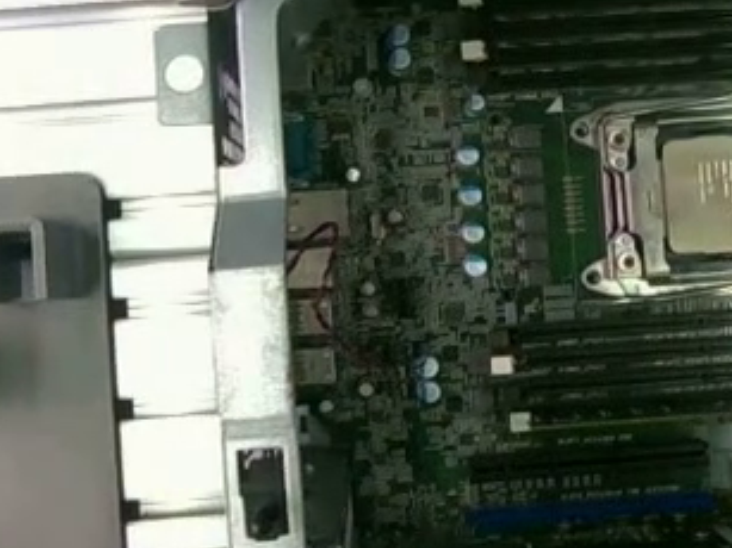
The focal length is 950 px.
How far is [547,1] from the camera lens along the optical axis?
0.353 m

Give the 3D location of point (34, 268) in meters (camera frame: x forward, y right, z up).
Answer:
(0.334, -0.116, 0.002)

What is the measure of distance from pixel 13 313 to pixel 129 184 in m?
0.067

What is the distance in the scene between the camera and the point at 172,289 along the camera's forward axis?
0.377 meters

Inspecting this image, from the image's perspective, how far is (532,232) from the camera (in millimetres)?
349

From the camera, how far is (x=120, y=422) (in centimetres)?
37.7

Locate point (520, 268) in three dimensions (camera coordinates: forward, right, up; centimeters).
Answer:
(35.6, 5.9, 0.2)

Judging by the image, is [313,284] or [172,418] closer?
[313,284]

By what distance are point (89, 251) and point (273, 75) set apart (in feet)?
0.580

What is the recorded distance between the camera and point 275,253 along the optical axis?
209 millimetres

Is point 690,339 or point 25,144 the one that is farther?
point 25,144

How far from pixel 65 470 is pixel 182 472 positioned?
4.5 cm

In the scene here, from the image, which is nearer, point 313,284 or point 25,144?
point 313,284

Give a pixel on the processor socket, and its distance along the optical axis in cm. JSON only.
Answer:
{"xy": [709, 196], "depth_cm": 34.8}

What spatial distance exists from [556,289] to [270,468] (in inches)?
7.04

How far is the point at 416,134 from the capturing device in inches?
14.05

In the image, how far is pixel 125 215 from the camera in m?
0.377

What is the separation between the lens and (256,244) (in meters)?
0.211
